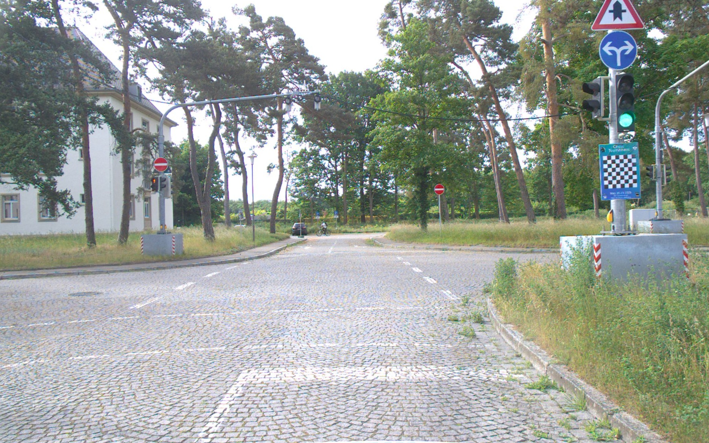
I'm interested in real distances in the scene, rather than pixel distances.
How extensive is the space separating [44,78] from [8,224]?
31.0m

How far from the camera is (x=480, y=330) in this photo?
27.9 ft

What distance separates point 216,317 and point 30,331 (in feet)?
9.84

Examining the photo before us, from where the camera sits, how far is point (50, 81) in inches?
926

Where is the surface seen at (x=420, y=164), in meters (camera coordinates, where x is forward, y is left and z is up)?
(36.63, -3.97, 3.28)

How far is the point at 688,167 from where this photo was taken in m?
74.3

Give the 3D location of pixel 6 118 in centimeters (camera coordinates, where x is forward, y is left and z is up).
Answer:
(2454, 1403, 397)

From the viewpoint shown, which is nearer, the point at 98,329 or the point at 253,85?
the point at 98,329

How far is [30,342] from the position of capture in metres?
8.81

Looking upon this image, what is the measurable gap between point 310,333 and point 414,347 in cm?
163

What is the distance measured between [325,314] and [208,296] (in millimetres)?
3989

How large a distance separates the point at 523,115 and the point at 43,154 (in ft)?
72.9

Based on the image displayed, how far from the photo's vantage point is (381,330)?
8.44 meters

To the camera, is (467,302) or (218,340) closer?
(218,340)

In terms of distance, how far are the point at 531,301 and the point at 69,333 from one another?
699cm

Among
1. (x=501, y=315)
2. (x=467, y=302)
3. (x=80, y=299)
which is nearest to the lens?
(x=501, y=315)

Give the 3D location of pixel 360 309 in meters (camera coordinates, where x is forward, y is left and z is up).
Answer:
(10.33, -0.11, -1.43)

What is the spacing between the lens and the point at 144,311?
36.5ft

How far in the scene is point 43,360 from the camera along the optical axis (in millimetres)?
7510

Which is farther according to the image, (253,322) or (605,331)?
(253,322)

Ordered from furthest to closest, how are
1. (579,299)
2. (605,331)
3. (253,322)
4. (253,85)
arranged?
(253,85)
(253,322)
(579,299)
(605,331)

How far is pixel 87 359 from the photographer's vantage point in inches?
290

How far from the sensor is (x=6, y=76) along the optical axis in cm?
2448
